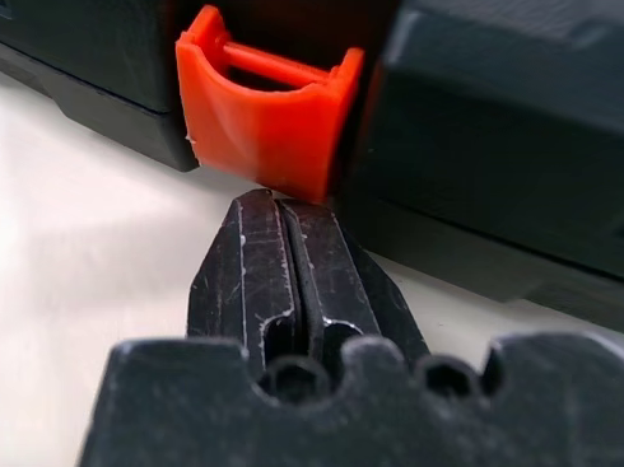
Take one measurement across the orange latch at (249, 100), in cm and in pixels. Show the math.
True size ≈ 2.5 cm
Edge pixels: (178, 80), (342, 127)
Size in pixels = √((342 - 178)² + (127 - 80)²) = 171 px
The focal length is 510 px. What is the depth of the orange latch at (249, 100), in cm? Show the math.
Depth = focal length × true size / size in pixels = 510 × 2.5 / 171 = 7.5 cm
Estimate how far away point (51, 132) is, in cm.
12.7
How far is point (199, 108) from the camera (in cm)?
7.7
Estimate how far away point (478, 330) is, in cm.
9.6
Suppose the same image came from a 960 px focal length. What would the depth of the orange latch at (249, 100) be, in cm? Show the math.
Depth = focal length × true size / size in pixels = 960 × 2.5 / 171 = 14.0 cm
